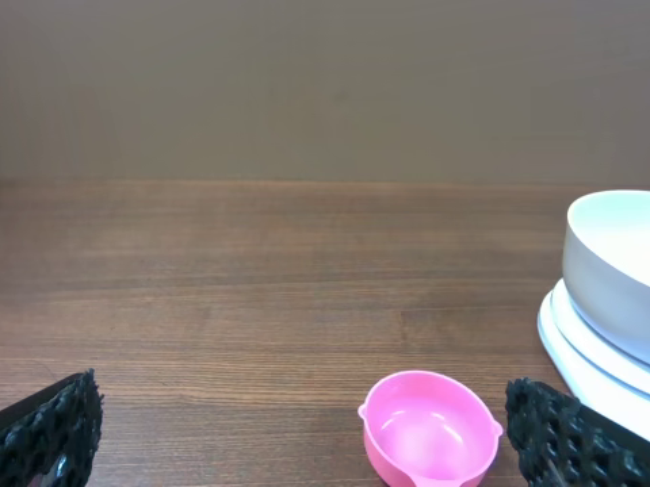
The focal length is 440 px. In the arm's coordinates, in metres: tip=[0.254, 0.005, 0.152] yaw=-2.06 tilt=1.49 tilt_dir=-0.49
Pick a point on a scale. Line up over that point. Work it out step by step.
Scale: at (610, 380)
Spot straight below the gripper: below the image
Gap right in the image ≈ 0.194 m
Gap up in the image ≈ 0.135 m
Image right, in the arm's axes = (cos(yaw), sin(yaw)) = (cos(-2.06), sin(-2.06)) = (-0.470, -0.883)
Image up, in the arm's axes = (-sin(yaw), cos(yaw)) = (0.883, -0.470)
Move = gap right × image right + gap up × image up = 0.194 × (-0.470, -0.883) + 0.135 × (0.883, -0.470) = (0.028, -0.235) m
Goal = tip + move = (0.254, 0.005) + (0.028, -0.235) = (0.282, -0.230) m
Length of the move = √(0.028² + (-0.235)²) = 0.237 m
Lined up to begin with (within 0.02 m)? 0.237 ≥ 0.02, so no
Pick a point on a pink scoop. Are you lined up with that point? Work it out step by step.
Pink scoop: at (432, 428)
Spot straight below the gripper: below the image
Gap right in the image ≈ 0.073 m
Gap up in the image ≈ 0.108 m
Image right, in the arm's axes = (cos(yaw), sin(yaw)) = (cos(-2.06), sin(-2.06)) = (-0.470, -0.883)
Image up, in the arm's axes = (-sin(yaw), cos(yaw)) = (0.883, -0.470)
Move = gap right × image right + gap up × image up = 0.073 × (-0.470, -0.883) + 0.108 × (0.883, -0.470) = (0.061, -0.115) m
Goal = tip + move = (0.254, 0.005) + (0.061, -0.115) = (0.315, -0.110) m
Length of the move = √(0.061² + (-0.115)²) = 0.130 m
Lined up (within 0.02 m)? 0.130 ≥ 0.02, so no
